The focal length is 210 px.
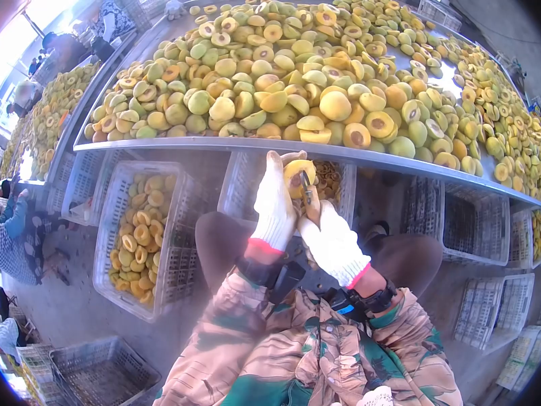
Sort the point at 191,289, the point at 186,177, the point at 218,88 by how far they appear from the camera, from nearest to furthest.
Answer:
the point at 218,88
the point at 186,177
the point at 191,289

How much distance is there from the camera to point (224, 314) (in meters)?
0.276

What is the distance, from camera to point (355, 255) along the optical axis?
0.248m

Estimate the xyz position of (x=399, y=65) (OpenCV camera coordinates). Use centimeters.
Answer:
(44.7, -47.2, 49.6)

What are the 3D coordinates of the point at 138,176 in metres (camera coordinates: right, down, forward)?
(-0.547, -0.107, 0.729)

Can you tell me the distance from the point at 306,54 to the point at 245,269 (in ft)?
1.799

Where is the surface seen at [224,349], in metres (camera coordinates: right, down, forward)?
(-0.059, 0.193, 0.218)

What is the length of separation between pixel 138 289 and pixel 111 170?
511 millimetres

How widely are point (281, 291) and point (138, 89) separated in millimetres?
613

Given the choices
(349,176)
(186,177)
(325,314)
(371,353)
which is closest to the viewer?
(371,353)

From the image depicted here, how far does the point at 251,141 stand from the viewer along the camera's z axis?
39.8cm

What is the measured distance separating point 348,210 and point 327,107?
269 millimetres

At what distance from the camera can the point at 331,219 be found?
0.913 ft

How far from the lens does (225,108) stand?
41.3cm

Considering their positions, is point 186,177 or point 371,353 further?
point 186,177

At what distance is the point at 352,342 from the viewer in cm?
21.7

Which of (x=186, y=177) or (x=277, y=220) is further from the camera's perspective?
(x=186, y=177)

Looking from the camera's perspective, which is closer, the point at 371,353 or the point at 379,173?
the point at 371,353

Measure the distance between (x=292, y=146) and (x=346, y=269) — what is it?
0.243 metres

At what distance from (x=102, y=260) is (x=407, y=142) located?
1011mm

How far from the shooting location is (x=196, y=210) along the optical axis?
746mm

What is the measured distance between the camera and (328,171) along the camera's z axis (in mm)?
714

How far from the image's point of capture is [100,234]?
1.866 feet
